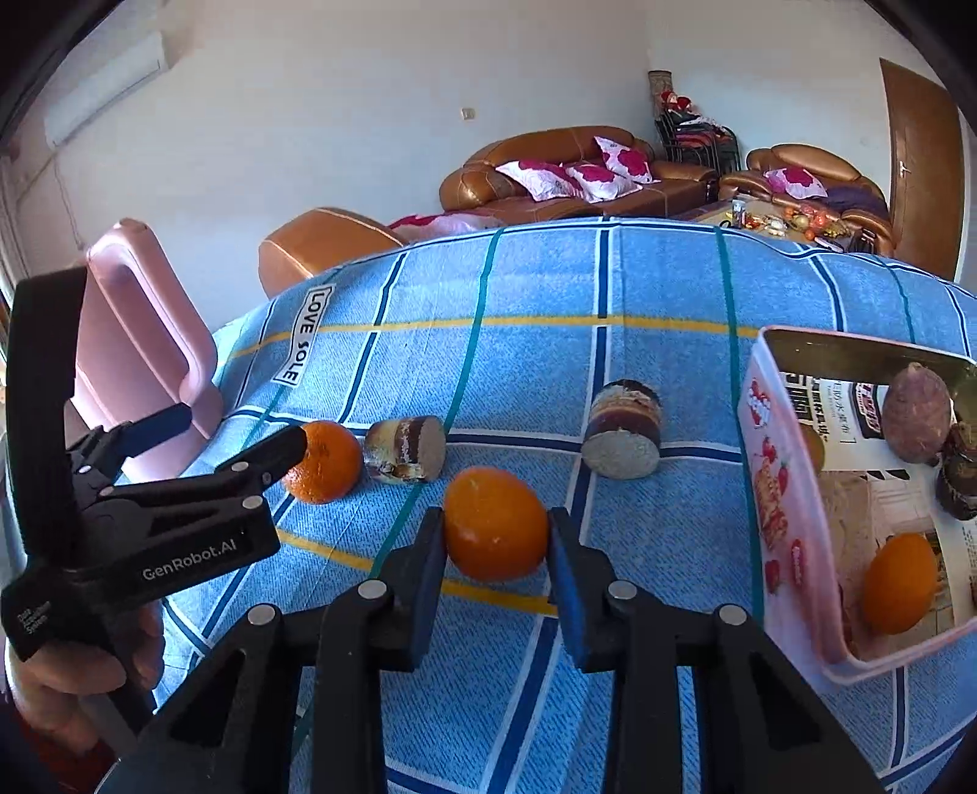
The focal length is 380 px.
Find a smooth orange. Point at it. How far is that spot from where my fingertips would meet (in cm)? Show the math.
Where the fingertips would meet: pixel (495, 523), depth ≈ 12.9 cm
Smooth orange: pixel (496, 524), depth ≈ 10.2 cm
Ahead = object depth - fingertip depth = 10.2 - 12.9 = -2.7 cm
Right of the fingertips ≈ 0.0 cm
Down from the fingertips ≈ -0.7 cm
Straight-line distance = √(ahead² + right² + down²) = √((-2.7)² + 0.0² + (-0.7)²) = 2.8 cm
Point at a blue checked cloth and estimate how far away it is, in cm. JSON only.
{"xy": [496, 331], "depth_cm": 22.7}
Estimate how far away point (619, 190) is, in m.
1.913
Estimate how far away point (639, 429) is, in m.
0.138
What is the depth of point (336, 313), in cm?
27.5
